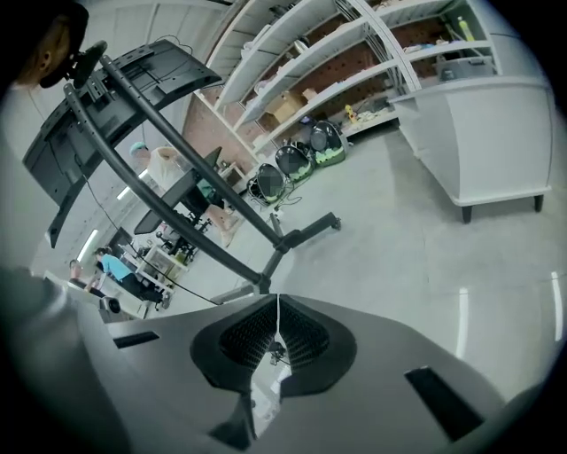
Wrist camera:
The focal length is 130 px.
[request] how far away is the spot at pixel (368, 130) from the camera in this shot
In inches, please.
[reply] 49.4 in.
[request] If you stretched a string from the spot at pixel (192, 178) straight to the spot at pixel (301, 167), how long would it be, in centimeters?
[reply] 106.5 cm.
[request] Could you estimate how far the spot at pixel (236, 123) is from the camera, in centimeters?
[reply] 149.8 cm.
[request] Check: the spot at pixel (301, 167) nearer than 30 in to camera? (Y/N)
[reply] N.
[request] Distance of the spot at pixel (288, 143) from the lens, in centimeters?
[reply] 133.4 cm.
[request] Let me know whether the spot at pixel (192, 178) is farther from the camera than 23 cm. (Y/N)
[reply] Y.
